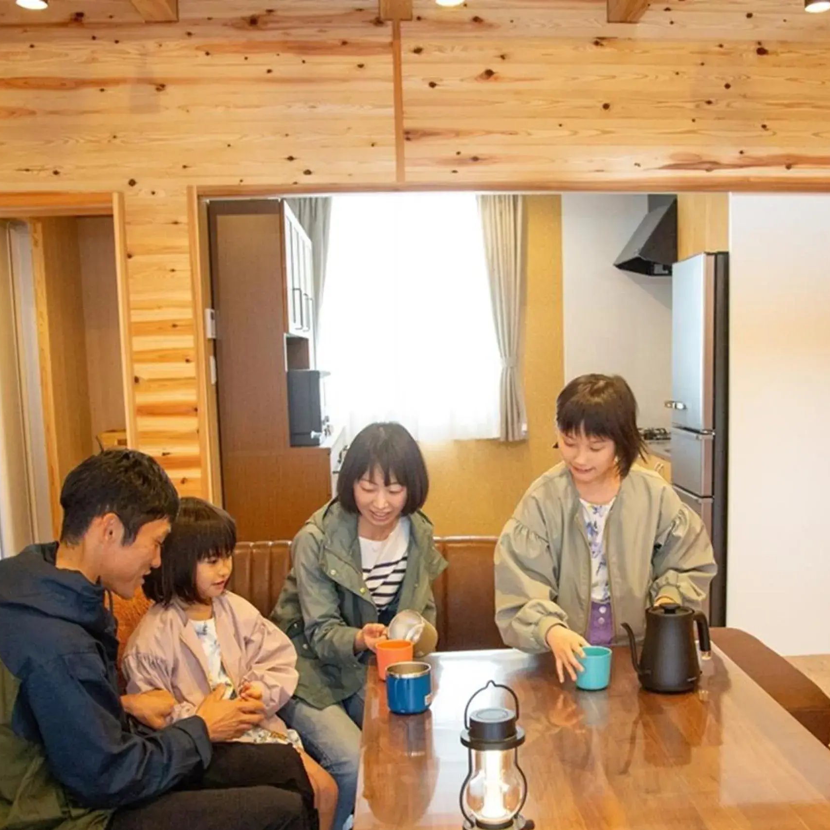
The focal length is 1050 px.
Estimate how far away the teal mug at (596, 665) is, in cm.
209.6
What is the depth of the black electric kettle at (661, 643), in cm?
207.6
